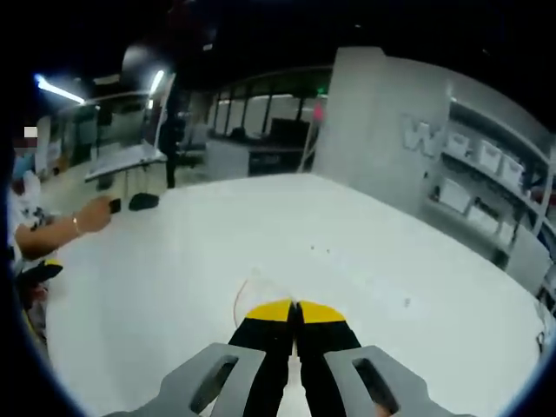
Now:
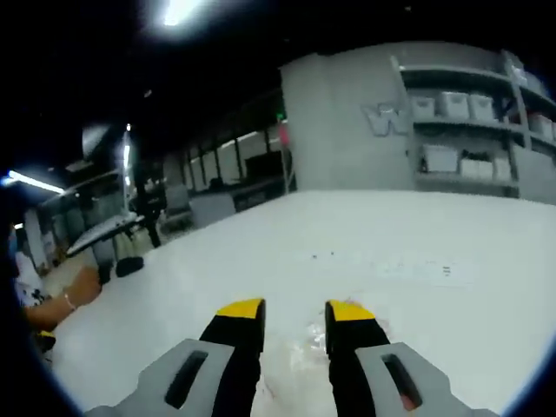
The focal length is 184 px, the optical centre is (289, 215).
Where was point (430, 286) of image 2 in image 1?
[388, 310]
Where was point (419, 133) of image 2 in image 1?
[443, 163]
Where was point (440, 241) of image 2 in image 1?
[414, 278]
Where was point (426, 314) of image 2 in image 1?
[376, 329]
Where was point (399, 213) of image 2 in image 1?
[393, 236]
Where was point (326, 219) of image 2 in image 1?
[331, 215]
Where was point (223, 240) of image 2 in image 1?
[237, 202]
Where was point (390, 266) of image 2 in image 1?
[366, 281]
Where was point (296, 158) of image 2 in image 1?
[322, 137]
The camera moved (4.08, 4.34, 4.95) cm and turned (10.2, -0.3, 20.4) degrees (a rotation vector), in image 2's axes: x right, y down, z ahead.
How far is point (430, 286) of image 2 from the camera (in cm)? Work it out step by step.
In image 1: (388, 310)
Lens distortion: too large to triangulate
Depth by eye ≈ 18.1 cm
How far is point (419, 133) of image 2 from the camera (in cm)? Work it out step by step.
In image 1: (443, 163)
Lens distortion: too large to triangulate
Depth by eye ≈ 184.5 cm
